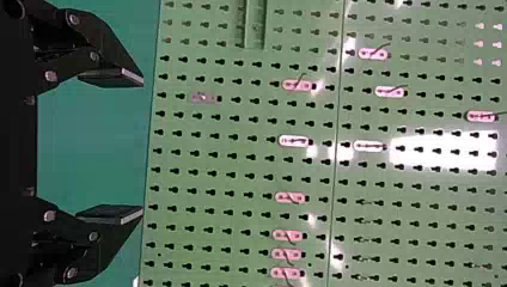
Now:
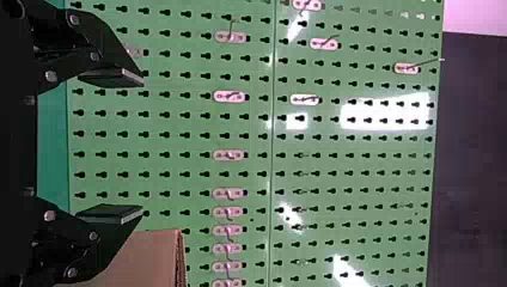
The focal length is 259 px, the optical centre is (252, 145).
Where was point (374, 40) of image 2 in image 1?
[444, 87]
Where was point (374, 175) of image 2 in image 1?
[444, 228]
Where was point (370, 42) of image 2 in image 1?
[439, 90]
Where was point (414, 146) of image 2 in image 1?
[491, 200]
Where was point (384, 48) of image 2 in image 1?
[455, 95]
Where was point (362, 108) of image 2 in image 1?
[430, 156]
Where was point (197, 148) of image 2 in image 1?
[260, 189]
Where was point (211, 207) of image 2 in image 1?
[270, 248]
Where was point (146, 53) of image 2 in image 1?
[219, 99]
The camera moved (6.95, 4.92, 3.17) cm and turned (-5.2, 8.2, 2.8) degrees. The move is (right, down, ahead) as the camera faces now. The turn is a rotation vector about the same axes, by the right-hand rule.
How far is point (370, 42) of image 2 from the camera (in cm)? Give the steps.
Same point in image 1: (439, 90)
Lens distortion: small
Corrected for the turn = (439, 90) rotated by (5.2, -8.2, -2.8) degrees = (388, 63)
Parallax in y = 63 - 42 = 21 px
Pixels from centre = 63 - 145 = -82 px
Depth = (focal length * move down - pixels from centre * move ahead) / parallax = (259 * 4.92 - (-82) * 3.17) / 21 = (1274.28 - (-259.94)) / 21 = 1534.22 / 21 = 73.1 cm
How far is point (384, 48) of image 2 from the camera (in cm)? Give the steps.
Same point in image 1: (455, 95)
Lens distortion: small
Corrected for the turn = (455, 95) rotated by (5.2, -8.2, -2.8) degrees = (402, 68)
Parallax in y = 68 - 48 = 20 px
Pixels from centre = 68 - 145 = -77 px
Depth = (focal length * move down - pixels from centre * move ahead) / parallax = (259 * 4.92 - (-77) * 3.17) / 20 = (1274.28 - (-244.09)) / 20 = 1518.37 / 20 = 75.9 cm
